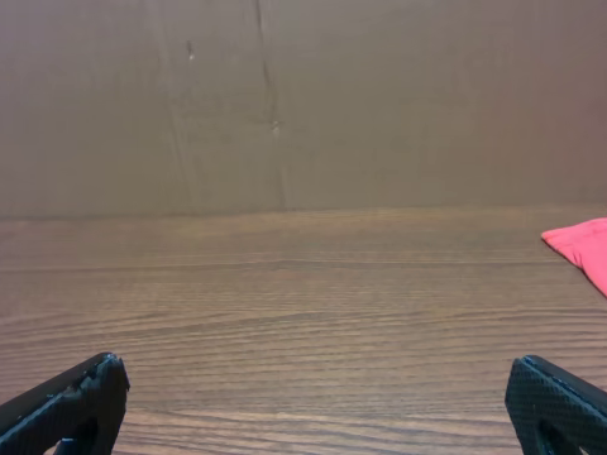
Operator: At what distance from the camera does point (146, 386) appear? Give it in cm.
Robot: Approx. 34.2 cm
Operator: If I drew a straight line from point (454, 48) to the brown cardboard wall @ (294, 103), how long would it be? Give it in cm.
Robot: Approx. 22.1 cm
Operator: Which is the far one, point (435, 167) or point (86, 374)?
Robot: Point (435, 167)
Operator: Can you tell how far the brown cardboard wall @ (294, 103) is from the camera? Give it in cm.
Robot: Approx. 56.9 cm
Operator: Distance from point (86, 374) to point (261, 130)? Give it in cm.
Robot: Approx. 53.8 cm
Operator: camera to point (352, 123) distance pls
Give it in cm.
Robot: Approx. 57.3 cm
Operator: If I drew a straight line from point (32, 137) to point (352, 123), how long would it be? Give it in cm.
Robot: Approx. 49.1 cm
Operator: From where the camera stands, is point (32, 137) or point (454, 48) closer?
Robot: Point (454, 48)
